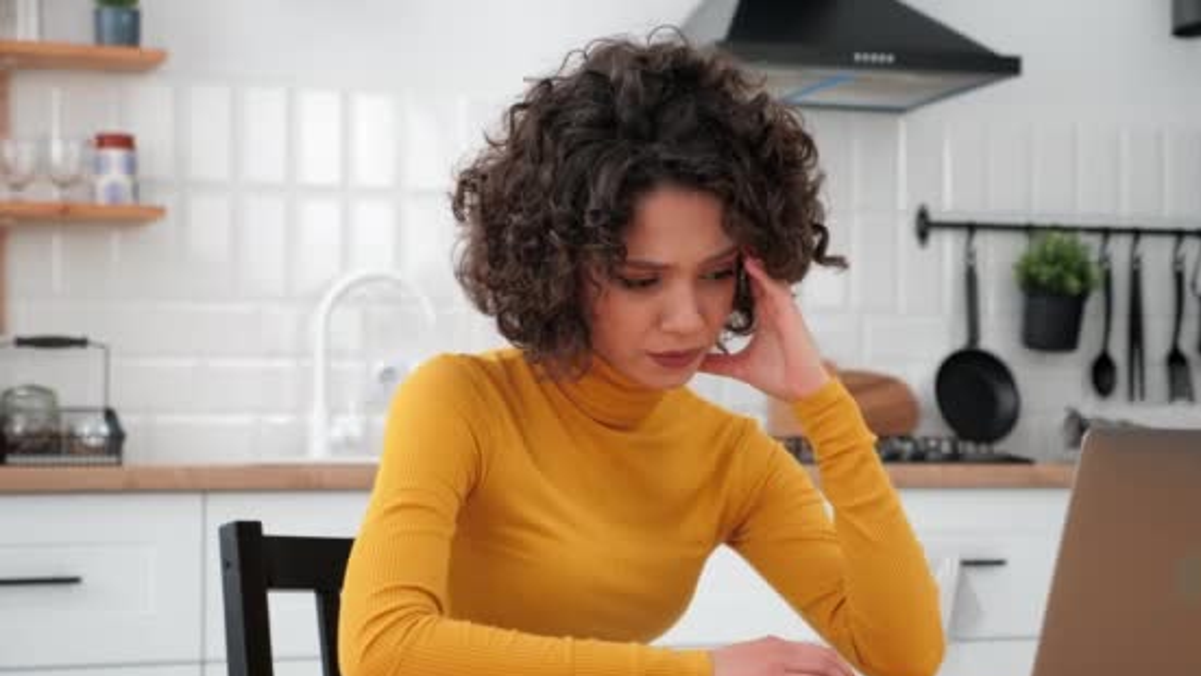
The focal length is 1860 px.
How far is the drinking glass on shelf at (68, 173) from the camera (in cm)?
351.0
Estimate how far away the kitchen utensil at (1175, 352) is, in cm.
426.2
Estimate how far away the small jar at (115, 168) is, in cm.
353.5
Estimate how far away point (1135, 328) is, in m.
4.238
